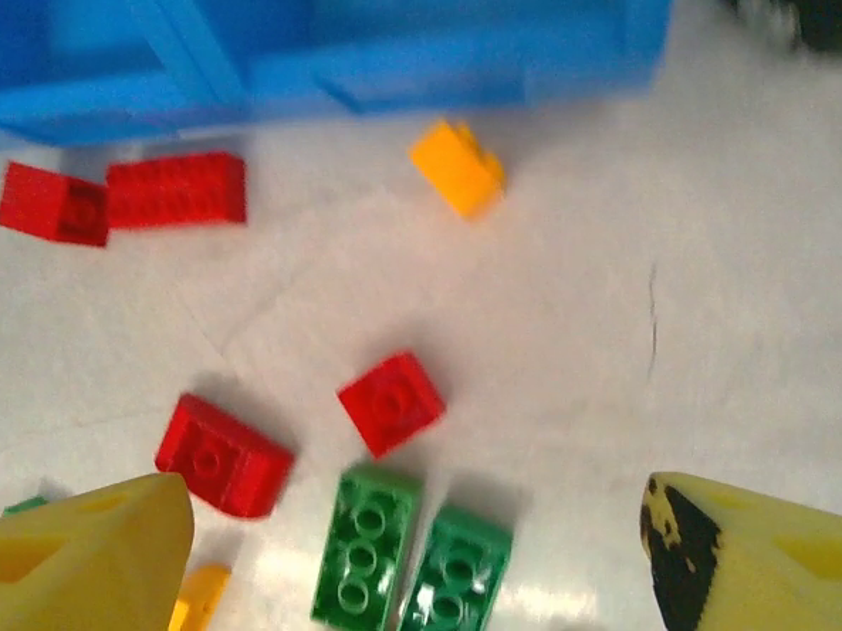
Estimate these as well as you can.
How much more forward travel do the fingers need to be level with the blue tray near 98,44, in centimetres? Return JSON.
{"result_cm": 24.4}
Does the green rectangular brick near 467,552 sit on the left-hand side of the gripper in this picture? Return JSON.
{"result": false}
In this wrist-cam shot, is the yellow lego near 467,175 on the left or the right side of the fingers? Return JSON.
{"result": "right"}
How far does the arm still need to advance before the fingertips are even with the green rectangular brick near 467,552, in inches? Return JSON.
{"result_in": 3.2}
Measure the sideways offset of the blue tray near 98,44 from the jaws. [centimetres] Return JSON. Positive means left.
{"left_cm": 16.2}
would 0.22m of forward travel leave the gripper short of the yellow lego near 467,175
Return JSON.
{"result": false}
